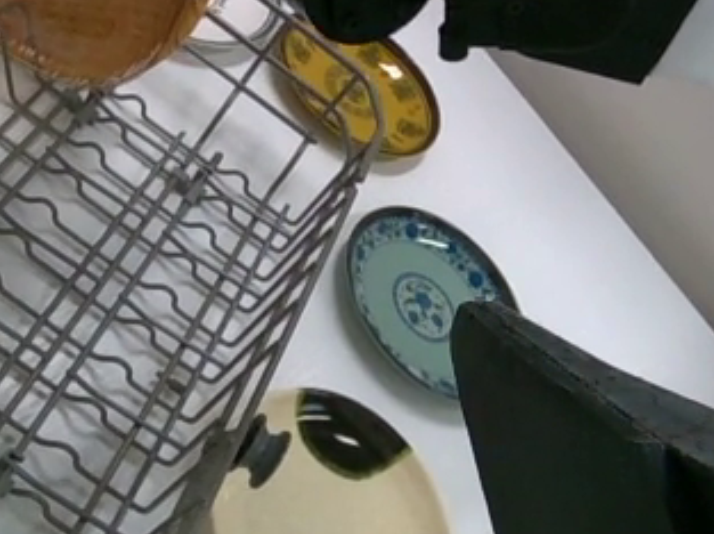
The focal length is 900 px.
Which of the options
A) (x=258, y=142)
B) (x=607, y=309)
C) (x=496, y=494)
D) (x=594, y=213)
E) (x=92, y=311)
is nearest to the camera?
(x=496, y=494)

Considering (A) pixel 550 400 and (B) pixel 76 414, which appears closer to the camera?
(A) pixel 550 400

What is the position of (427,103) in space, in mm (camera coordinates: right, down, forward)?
(56, -134, 745)

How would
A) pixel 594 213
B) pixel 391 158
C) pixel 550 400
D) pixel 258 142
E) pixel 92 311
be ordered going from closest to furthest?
pixel 550 400 < pixel 92 311 < pixel 258 142 < pixel 391 158 < pixel 594 213

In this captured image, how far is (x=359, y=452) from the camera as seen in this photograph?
0.515 m

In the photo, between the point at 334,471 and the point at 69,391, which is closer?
the point at 69,391

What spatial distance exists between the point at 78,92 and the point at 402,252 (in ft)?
0.815

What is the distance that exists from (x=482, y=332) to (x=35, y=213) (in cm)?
38.5

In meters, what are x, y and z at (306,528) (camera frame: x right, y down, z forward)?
(-0.027, 0.136, 0.475)

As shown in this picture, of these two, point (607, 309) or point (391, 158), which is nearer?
point (391, 158)

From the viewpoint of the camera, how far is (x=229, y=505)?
449mm

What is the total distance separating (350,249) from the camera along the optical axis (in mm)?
599

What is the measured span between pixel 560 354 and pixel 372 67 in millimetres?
645

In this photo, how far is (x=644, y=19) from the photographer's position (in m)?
0.282

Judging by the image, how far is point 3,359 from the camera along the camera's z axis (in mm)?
417

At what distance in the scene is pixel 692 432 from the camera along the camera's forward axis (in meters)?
0.095

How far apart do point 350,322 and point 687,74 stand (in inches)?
12.47

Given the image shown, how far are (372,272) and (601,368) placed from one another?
1.629ft

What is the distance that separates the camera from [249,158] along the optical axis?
60.0cm

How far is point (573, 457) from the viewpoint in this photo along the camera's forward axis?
4.28 inches

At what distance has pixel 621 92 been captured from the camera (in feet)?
2.850

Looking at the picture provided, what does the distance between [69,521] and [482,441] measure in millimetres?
306

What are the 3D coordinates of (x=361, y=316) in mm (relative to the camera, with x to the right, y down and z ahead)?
(1, 31, 574)
